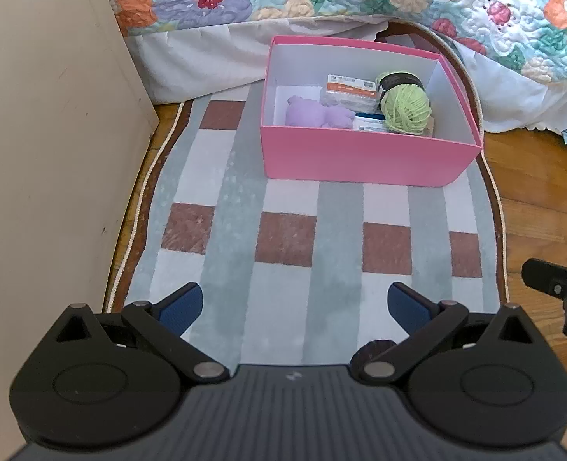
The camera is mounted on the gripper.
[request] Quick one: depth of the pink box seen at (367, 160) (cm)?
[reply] 34.1 cm
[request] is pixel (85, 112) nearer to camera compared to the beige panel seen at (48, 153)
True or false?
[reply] false
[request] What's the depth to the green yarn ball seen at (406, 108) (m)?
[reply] 0.346 m
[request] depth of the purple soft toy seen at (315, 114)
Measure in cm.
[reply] 38.8 cm
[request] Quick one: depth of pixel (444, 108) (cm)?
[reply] 37.8 cm
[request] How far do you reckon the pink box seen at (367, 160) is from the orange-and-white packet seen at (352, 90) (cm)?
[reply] 13.1 cm
